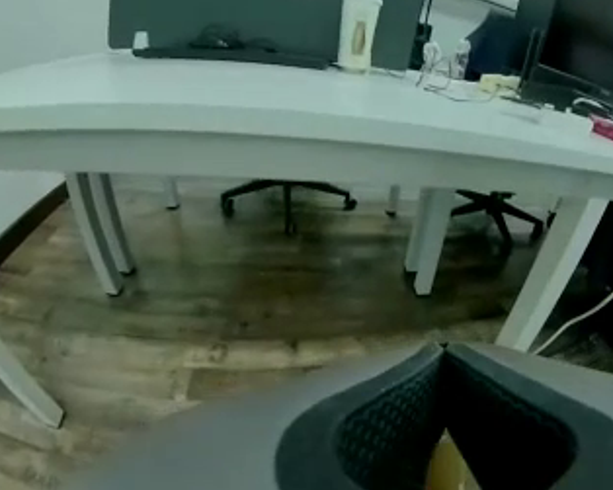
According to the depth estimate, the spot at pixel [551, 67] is 474 millimeters from the camera.
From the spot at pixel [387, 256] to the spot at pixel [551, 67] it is 954 millimeters.
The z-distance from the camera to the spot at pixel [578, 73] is 467 millimeters.
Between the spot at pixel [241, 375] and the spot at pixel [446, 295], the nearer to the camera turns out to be the spot at pixel [241, 375].
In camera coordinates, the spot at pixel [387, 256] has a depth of 1247 millimeters.
